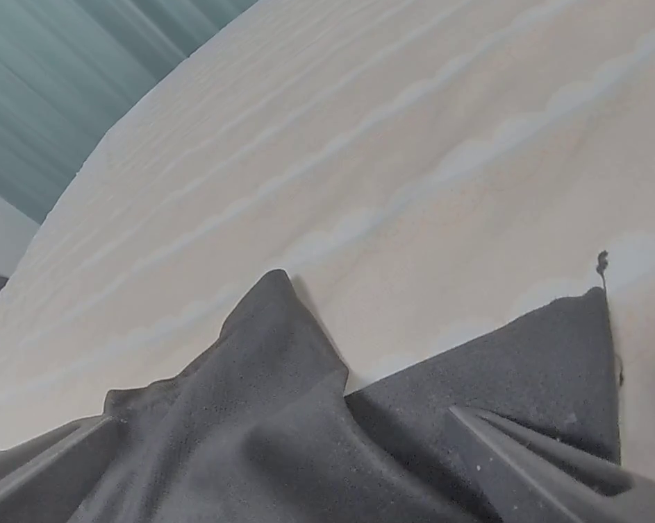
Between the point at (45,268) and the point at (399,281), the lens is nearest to the point at (399,281).
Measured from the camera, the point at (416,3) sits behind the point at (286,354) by 13.8cm.
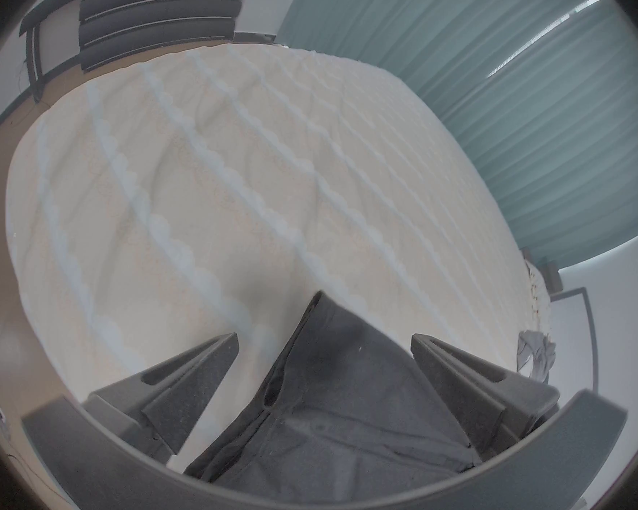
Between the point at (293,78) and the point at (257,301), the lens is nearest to the point at (257,301).
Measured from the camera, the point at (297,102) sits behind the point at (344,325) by 7.9cm.
